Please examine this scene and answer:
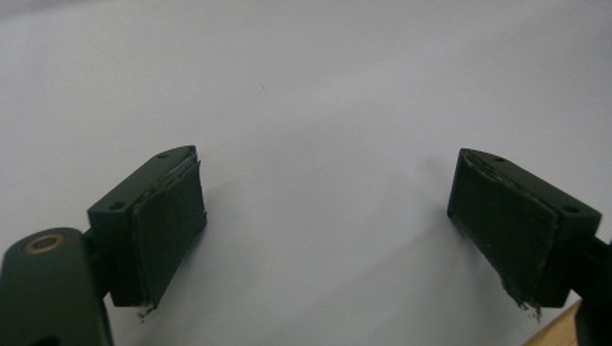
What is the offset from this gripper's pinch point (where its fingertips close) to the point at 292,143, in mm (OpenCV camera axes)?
(-15, -18, 6)

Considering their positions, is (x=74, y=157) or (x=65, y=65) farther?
(x=65, y=65)

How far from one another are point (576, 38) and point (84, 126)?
0.780 ft

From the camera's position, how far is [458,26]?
166 mm

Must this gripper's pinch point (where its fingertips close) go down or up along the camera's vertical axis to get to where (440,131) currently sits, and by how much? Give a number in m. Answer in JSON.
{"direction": "up", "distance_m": 0.023}

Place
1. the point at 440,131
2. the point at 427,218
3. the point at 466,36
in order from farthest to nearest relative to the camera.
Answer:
the point at 466,36 > the point at 440,131 > the point at 427,218

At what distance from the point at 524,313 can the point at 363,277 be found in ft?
0.142

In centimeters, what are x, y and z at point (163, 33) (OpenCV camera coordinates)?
(-7.1, -7.0, 15.6)

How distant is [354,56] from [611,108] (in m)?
0.112

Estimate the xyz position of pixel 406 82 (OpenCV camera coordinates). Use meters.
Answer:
(0.045, -0.040, 0.139)

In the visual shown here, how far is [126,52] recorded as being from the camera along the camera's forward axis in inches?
5.80

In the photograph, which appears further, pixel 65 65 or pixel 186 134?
pixel 65 65

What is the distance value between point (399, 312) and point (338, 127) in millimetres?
69

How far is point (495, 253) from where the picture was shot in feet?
0.235

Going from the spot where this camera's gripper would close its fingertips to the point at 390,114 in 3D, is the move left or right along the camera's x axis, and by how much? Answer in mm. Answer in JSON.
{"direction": "right", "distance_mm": 24}

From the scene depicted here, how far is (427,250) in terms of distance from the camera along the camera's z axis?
9.6 centimetres

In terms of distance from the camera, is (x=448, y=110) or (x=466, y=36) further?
(x=466, y=36)

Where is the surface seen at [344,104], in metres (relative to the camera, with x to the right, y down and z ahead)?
(0.017, -0.028, 0.131)

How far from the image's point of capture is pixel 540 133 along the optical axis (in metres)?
0.124

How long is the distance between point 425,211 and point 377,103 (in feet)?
0.168

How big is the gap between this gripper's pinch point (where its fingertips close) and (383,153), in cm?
2.4

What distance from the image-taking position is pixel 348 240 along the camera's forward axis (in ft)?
0.319

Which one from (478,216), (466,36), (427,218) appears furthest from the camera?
(466,36)

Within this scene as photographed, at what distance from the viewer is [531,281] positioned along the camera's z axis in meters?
0.062

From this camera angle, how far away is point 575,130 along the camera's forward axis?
0.126 m

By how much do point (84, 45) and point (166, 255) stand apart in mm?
138

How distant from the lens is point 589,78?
0.473 feet
